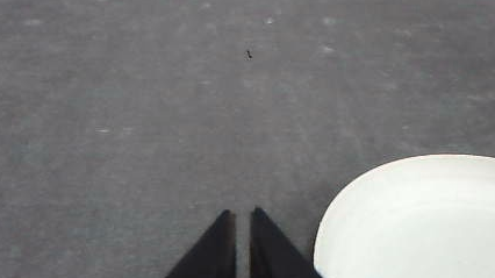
Query: What 3D move, in the hand's own frame, puts the fingertips on the white plate at (468,266), in millimetres?
Result: 119mm right, then 112mm down, then 128mm forward
